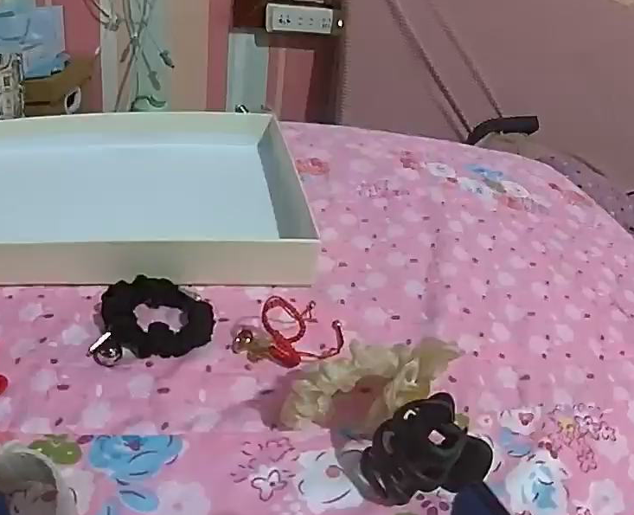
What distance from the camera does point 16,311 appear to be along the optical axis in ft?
0.922

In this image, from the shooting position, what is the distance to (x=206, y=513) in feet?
0.640

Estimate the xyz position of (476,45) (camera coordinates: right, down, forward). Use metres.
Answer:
(0.365, -0.475, 1.089)

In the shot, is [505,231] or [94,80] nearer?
[505,231]

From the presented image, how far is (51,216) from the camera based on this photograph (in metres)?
0.370

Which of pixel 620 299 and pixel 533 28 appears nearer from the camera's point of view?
pixel 620 299

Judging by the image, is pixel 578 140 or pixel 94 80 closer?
pixel 94 80

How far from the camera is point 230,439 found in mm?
230

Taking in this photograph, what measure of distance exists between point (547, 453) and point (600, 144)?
4.018 feet

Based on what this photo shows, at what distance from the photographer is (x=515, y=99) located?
115.0cm

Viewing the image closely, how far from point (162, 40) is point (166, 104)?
155 millimetres

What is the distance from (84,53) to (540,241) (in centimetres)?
105.2

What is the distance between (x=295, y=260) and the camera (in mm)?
326

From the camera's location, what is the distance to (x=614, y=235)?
0.499 meters

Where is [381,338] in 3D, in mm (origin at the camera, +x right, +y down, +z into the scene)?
(38, 47, 309)

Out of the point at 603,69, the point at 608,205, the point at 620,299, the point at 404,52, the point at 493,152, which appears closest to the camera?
the point at 620,299

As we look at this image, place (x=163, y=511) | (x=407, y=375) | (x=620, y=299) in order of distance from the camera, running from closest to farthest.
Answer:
(x=163, y=511), (x=407, y=375), (x=620, y=299)

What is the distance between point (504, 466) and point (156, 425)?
0.171 meters

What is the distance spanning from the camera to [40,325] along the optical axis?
0.898ft

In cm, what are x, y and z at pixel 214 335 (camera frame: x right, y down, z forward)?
(-5.7, 4.3, 29.0)

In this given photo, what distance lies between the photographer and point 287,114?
1.243m

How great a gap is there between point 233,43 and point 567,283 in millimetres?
967

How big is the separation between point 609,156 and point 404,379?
1.303 meters
